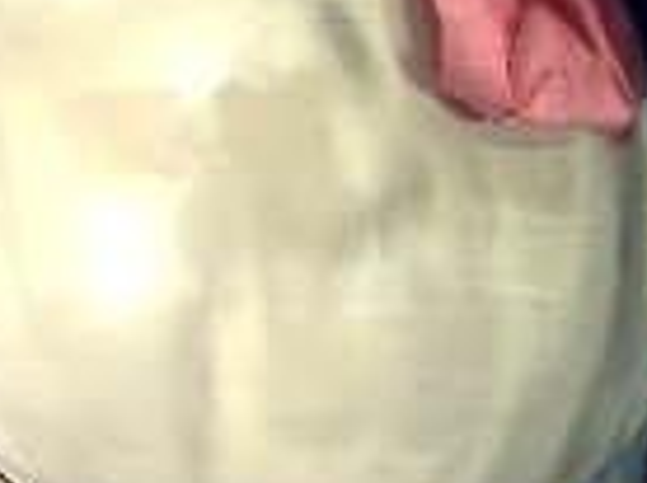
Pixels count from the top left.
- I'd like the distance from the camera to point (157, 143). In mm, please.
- 175 millimeters
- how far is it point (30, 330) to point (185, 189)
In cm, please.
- 14.4 centimeters
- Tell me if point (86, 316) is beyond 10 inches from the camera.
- nope
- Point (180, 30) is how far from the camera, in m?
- 0.170 meters
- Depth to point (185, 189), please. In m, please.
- 0.184 meters
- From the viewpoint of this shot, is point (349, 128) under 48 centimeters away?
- yep
